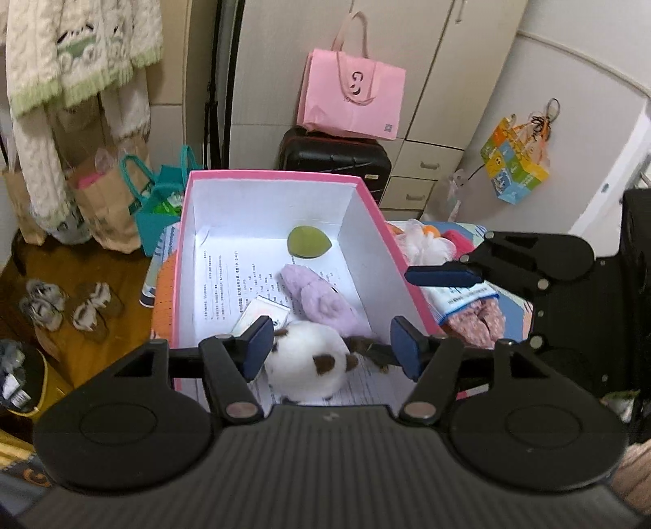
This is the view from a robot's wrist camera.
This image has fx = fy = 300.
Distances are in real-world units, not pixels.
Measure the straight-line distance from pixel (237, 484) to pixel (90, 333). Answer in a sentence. Pixel (90, 333) lies at a distance from pixel (237, 484) of about 1.133 m.
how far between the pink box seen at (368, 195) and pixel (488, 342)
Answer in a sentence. The estimated distance from pixel (488, 342) to the pink box seen at (368, 195) is 0.242 m.
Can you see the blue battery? no
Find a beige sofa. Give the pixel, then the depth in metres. There isn't a beige sofa in this view.
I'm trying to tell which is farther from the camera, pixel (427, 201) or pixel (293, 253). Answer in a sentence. Of pixel (427, 201) and pixel (293, 253), the more distant from the viewpoint is pixel (427, 201).
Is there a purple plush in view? yes
